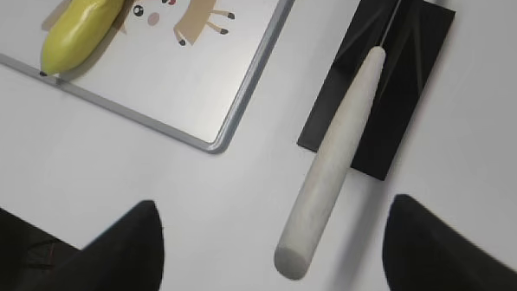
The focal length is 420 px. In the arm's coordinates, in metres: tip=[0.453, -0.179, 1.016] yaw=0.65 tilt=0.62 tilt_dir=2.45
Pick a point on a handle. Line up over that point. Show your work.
Handle: pixel (318, 195)
Spot straight below the gripper: (300, 226)
Error right in the picture ≈ 0.009 m
Error up in the picture ≈ 0.016 m
Picture right, in the arm's axes = (cos(yaw), sin(yaw)) = (cos(0.65), sin(0.65)) = (0.796, 0.605)
Picture up, in the arm's axes = (-sin(yaw), cos(yaw)) = (-0.605, 0.796)
Move = error right * picture right + error up * picture up = 0.009 * (0.796, 0.605) + 0.016 * (-0.605, 0.796) = (-0.003, 0.018) m
New position = tip + move = (0.453, -0.179) + (-0.003, 0.018) = (0.450, -0.161) m
Length of the move = sqrt((-0.003)^2 + 0.018^2) = 0.018 m
Lined up to begin with (within 0.02 m)? 0.018 < 0.02, so yes
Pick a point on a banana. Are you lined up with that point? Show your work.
Banana: pixel (83, 25)
Spot straight below the gripper: (300, 226)
Error right in the picture ≈ -0.194 m
Error up in the picture ≈ 0.170 m
Picture right, in the arm's axes = (cos(yaw), sin(yaw)) = (cos(0.65), sin(0.65)) = (0.796, 0.605)
Picture up, in the arm's axes = (-sin(yaw), cos(yaw)) = (-0.605, 0.796)
Move = error right * picture right + error up * picture up = -0.194 * (0.796, 0.605) + 0.170 * (-0.605, 0.796) = (-0.257, 0.018) m
New position = tip + move = (0.453, -0.179) + (-0.257, 0.018) = (0.196, -0.161) m
Length of the move = sqrt((-0.257)^2 + 0.018^2) = 0.258 m
Lined up (within 0.02 m)? 0.258 >= 0.02, so no
